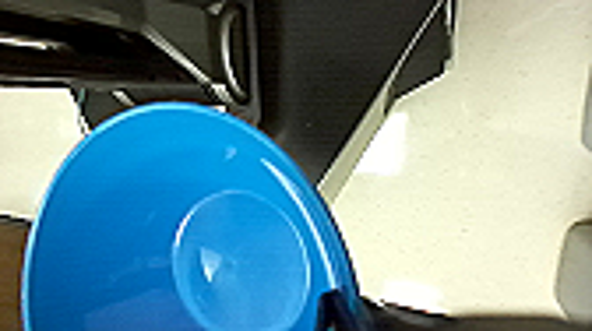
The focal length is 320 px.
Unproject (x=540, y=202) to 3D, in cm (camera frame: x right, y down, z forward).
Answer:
(48.3, 7.3, 62.5)

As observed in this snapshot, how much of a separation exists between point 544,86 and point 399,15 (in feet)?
1.344

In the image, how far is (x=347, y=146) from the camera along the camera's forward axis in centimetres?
39.4

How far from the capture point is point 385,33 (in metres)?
0.368

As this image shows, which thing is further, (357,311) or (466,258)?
(466,258)

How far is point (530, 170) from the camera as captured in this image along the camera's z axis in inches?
24.46

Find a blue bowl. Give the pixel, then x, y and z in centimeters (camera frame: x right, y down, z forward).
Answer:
(177, 230), at (-7.5, 4.2, 20.4)

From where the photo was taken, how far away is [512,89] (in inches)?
23.82

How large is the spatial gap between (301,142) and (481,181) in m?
0.455

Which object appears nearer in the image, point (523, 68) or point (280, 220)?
point (280, 220)

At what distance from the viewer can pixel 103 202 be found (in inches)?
7.08

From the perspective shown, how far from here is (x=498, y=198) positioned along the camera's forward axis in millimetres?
649

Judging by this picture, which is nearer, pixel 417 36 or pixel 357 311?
pixel 357 311

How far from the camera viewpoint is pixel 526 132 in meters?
0.611

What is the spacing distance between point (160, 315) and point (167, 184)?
0.264 ft

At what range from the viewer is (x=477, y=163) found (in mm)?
651

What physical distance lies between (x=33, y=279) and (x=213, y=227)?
3.72 inches

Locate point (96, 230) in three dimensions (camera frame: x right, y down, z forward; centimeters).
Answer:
(-11.3, 3.7, 18.2)
